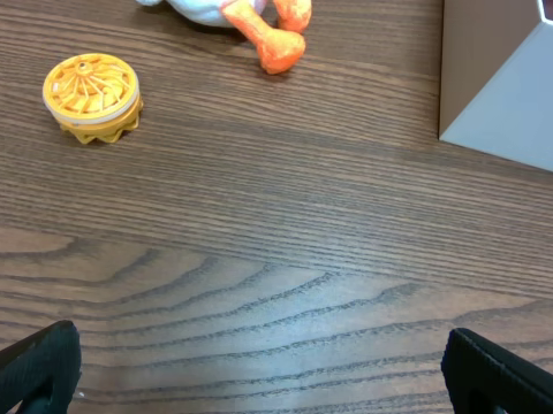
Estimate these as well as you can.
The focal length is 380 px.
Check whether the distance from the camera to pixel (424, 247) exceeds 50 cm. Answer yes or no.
no
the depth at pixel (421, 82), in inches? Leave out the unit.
11.0
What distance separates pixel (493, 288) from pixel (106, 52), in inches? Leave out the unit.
11.1
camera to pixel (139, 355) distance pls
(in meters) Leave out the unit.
0.169
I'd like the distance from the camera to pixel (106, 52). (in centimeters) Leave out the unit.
24.8
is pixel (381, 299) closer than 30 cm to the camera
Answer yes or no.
yes
